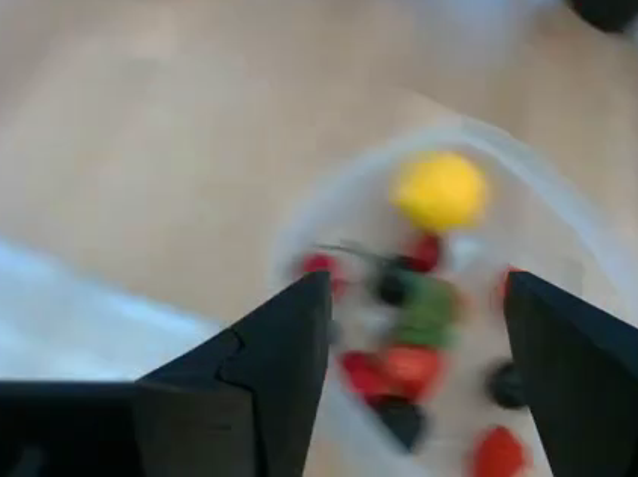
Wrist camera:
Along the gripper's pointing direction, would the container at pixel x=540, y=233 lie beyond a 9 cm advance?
Yes
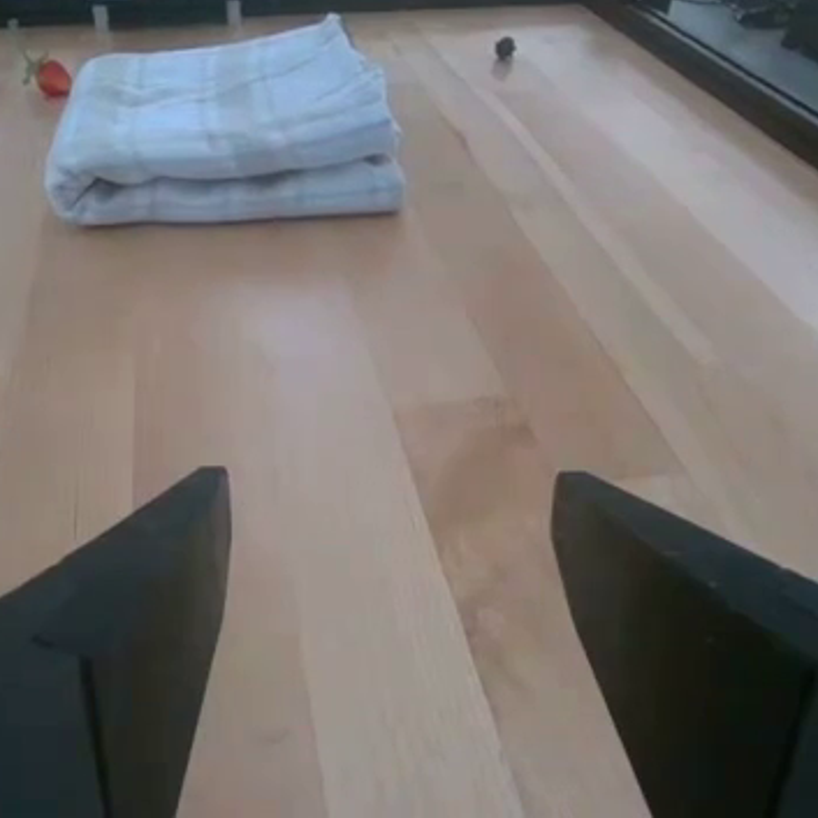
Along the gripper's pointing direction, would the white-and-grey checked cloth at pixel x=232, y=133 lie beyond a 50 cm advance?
No
